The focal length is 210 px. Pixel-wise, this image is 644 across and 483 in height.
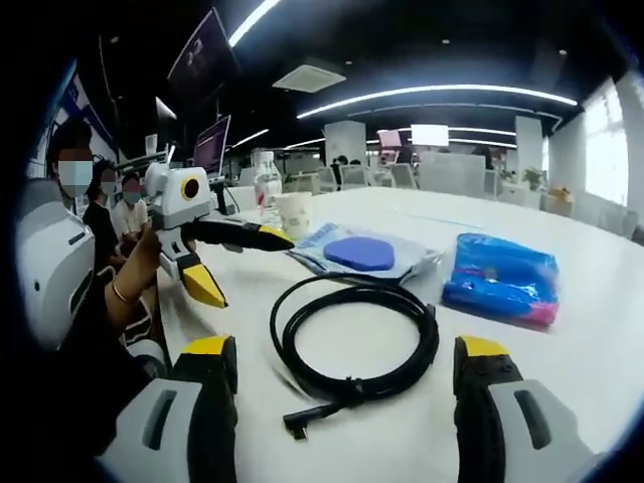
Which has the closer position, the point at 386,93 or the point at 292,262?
the point at 292,262

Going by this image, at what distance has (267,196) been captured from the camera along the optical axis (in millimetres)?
413

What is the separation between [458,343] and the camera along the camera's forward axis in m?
0.09

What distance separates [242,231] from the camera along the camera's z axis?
0.24m

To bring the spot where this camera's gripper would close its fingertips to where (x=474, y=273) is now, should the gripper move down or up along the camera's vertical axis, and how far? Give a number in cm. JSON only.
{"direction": "up", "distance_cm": 2.5}

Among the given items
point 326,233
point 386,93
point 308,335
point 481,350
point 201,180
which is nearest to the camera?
point 481,350

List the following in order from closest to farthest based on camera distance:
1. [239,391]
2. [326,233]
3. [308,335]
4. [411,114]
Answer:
[239,391] → [308,335] → [326,233] → [411,114]

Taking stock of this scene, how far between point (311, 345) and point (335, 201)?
0.68 metres

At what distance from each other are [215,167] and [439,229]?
756 millimetres

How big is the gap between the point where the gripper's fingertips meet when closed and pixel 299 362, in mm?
46

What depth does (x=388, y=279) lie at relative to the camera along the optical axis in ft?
0.72

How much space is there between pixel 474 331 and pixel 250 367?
189 millimetres

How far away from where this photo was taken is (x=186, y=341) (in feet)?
0.49

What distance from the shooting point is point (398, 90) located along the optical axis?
3.25 meters

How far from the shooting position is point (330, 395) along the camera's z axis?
11.3 cm

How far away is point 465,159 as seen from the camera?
1.14 metres

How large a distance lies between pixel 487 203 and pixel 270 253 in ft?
2.86

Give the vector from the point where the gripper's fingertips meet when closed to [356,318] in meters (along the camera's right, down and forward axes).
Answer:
(0.004, 0.012, 0.060)

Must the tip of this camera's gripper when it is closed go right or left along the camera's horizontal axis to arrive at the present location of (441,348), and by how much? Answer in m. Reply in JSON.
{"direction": "right", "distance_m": 0.069}

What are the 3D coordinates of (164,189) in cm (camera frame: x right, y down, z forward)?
(-19.7, -6.2, 17.2)

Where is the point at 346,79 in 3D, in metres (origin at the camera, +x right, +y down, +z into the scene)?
(0.111, -2.992, 3.008)

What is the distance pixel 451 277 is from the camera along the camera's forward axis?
20.0 cm

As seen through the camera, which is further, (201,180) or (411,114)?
(411,114)

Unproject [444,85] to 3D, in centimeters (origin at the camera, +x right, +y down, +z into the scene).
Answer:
(192.2, -297.1, 276.3)

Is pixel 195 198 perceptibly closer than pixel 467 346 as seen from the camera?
No

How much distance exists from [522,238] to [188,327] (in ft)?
1.96

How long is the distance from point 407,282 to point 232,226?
0.724 ft
